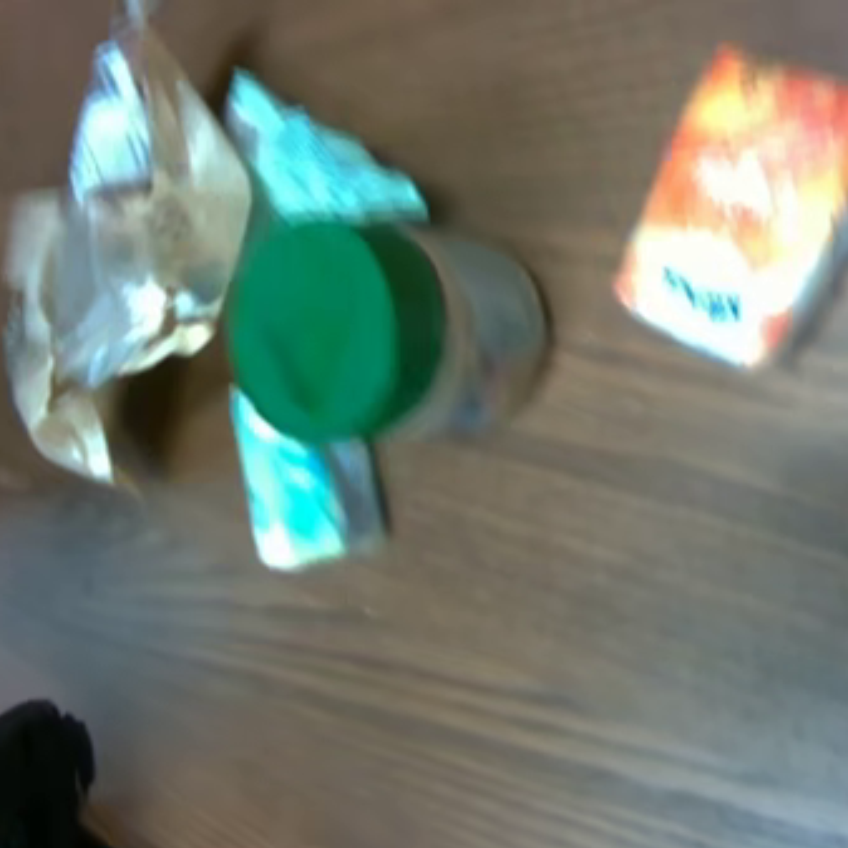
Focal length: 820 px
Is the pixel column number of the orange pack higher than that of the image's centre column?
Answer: Yes.
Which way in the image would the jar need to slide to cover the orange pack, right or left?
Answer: Right.
